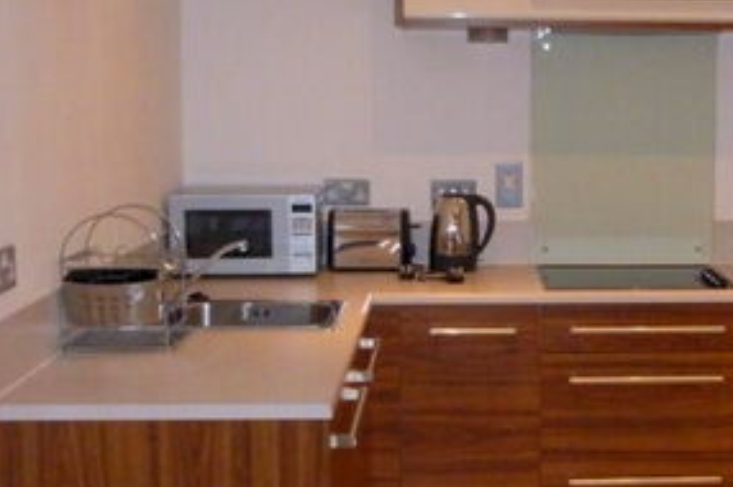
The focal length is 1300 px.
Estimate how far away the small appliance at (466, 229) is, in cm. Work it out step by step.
Opposite edges: (461, 192), (461, 276)
Physical size ≈ 26.5 cm
Size in the image = 276 − 192 = 84 px
Distance from the camera = focal length × physical size / size in the image = 1300 × 26.5 / 84 = 410.1 cm
